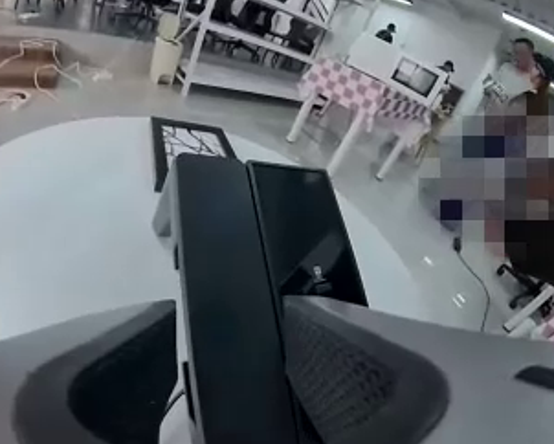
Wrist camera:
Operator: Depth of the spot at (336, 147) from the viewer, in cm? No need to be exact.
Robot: 272 cm.
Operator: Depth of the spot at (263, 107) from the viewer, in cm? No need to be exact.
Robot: 269 cm.
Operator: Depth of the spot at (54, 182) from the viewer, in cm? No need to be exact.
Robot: 21 cm.
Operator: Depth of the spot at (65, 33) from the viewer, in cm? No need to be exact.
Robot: 152 cm.
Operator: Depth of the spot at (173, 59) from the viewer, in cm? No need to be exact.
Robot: 202 cm.
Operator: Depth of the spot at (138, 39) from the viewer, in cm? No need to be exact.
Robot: 201 cm.
